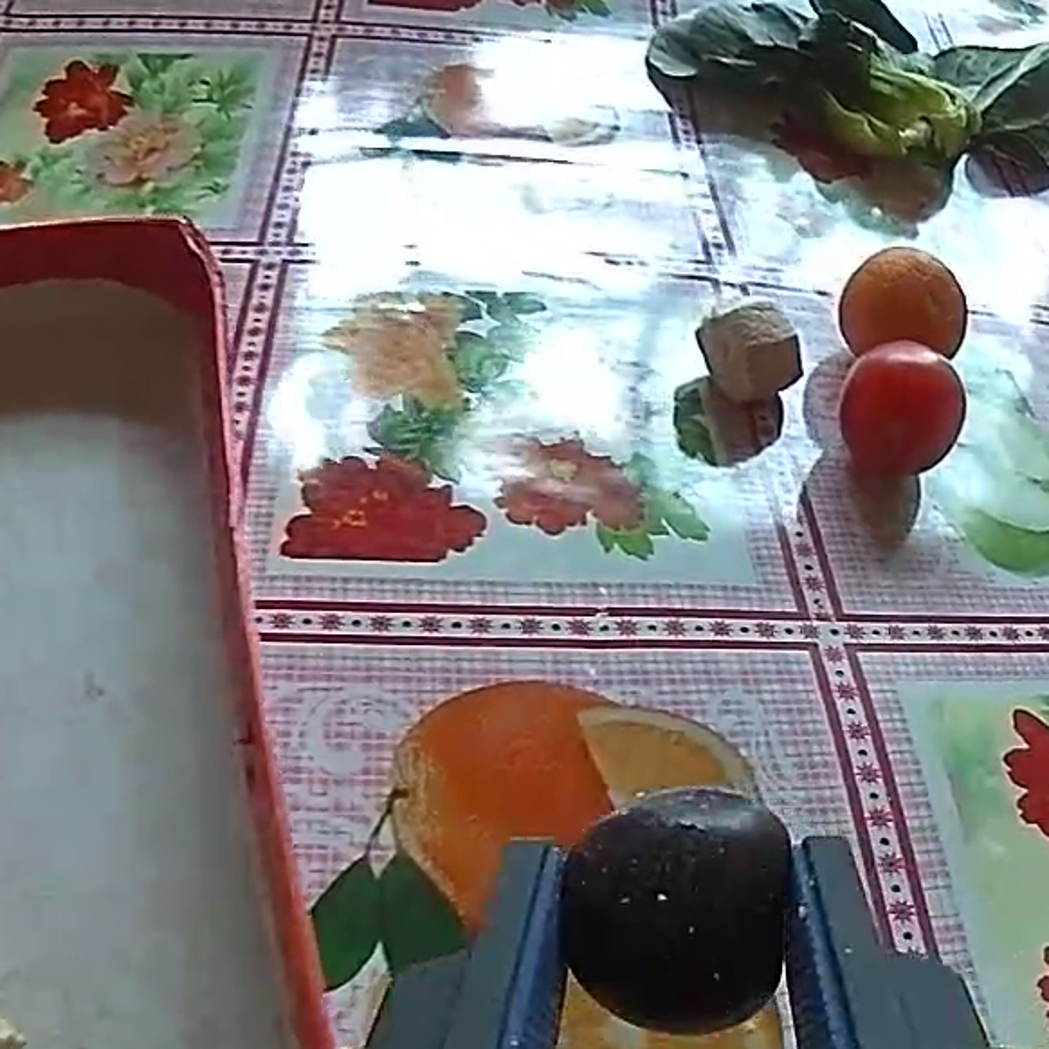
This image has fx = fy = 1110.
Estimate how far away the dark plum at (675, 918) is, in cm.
12.3
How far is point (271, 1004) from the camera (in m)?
0.15
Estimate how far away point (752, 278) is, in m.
0.31
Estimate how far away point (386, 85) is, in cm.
33.3
